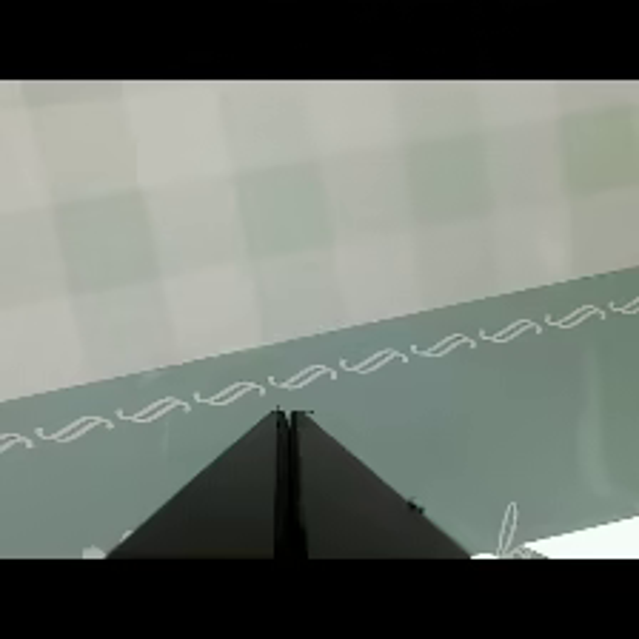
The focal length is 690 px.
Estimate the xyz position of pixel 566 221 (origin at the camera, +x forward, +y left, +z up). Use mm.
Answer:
(334, -131, 53)

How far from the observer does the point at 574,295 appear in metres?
0.341

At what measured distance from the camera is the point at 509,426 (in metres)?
0.344

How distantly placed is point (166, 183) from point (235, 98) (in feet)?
0.155

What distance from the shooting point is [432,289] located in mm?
326

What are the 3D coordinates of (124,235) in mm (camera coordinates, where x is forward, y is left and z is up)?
(296, 75, 41)

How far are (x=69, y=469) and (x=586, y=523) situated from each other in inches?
10.34

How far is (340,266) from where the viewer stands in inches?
12.43

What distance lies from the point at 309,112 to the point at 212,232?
0.068 m

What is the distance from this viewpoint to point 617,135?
1.090 feet

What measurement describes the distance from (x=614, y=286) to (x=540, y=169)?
0.072 m

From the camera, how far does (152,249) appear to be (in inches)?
11.76

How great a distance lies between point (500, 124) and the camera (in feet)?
1.049

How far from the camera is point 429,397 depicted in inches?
13.15

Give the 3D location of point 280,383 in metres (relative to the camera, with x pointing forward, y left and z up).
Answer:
(0.319, 0.008, -0.025)

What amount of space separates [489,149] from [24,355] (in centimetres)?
23.0

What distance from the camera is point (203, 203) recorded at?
0.300 m

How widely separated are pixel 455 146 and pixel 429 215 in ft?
0.110
